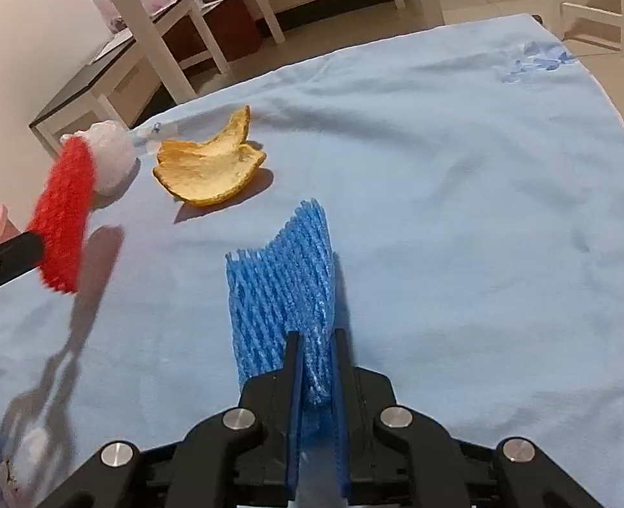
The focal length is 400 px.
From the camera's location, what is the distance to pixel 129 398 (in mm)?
174

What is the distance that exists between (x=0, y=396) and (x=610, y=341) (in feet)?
1.178

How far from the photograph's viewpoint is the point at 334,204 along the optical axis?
0.650 feet

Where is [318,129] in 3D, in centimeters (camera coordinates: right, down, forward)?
(0.4, -7.8, 24.0)

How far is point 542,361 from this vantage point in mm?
112

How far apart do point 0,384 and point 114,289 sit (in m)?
0.136

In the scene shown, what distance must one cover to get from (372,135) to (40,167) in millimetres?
1220

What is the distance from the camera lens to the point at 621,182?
130mm

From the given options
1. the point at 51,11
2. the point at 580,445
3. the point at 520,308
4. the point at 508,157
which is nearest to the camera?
the point at 580,445

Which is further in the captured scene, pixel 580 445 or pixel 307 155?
pixel 307 155

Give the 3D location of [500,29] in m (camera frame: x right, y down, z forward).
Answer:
(0.135, -0.161, 0.227)

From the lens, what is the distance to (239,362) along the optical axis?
0.459ft

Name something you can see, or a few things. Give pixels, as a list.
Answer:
- blue foam net [286, 303]

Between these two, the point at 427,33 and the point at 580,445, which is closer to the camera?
the point at 580,445

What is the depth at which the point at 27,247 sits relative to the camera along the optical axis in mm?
174

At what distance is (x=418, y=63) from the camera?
236mm

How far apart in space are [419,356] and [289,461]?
0.249 feet

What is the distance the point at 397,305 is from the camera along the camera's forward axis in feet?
0.492
